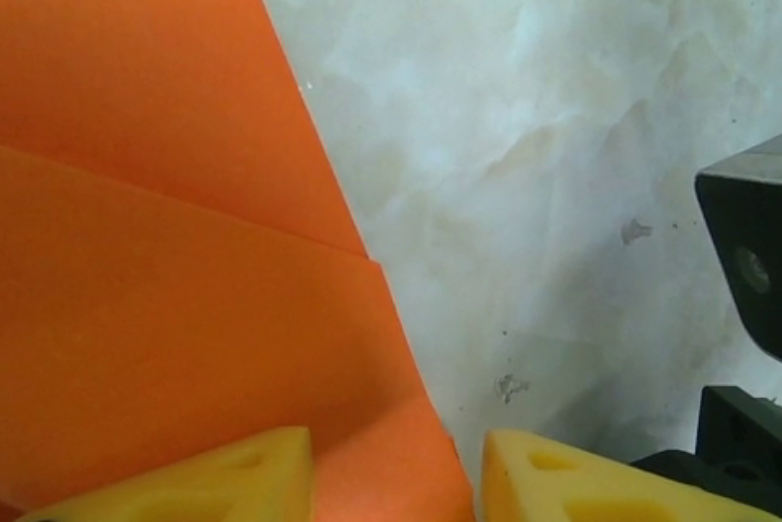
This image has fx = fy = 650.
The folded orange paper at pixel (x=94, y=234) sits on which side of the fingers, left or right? Left for the folded orange paper at pixel (x=94, y=234).
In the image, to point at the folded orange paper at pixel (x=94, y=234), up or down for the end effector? Move up in the image.
